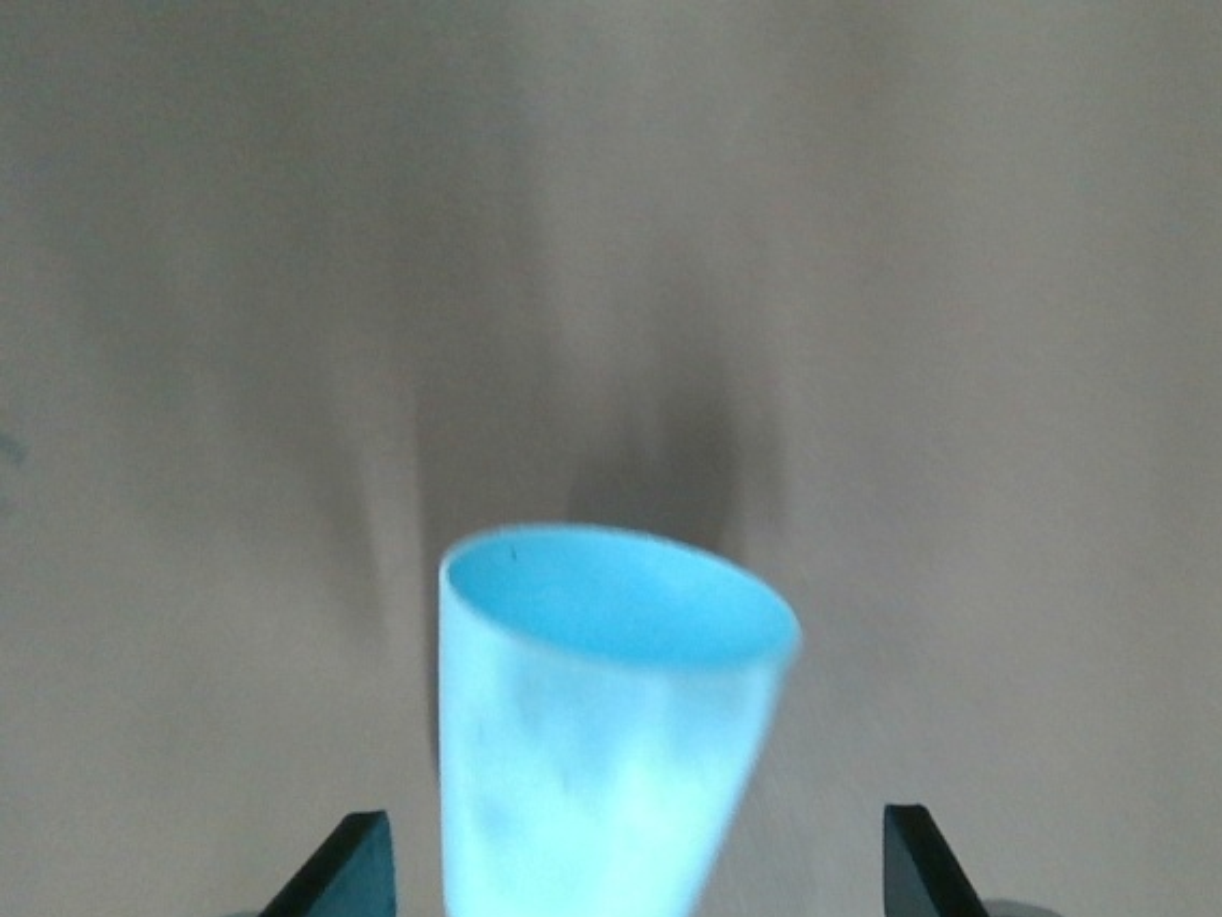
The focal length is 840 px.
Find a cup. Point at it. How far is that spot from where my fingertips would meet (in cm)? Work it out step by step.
Where the fingertips would meet: at (639, 823), depth: about 16.4 cm
Cup: at (661, 709), depth: about 16.1 cm
Forward = object depth - fingertip depth = 16.1 - 16.4 = -0.3 cm
Right of the fingertips: about 0.5 cm
Down from the fingertips: about -2.3 cm
Straight-line distance = sqrt(forward^2 + right^2 + down^2) = sqrt((-0.3)^2 + 0.5^2 + (-2.3)^2) = 2.4 cm
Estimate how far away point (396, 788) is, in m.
0.220
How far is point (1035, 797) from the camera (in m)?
0.240
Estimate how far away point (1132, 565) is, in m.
0.232
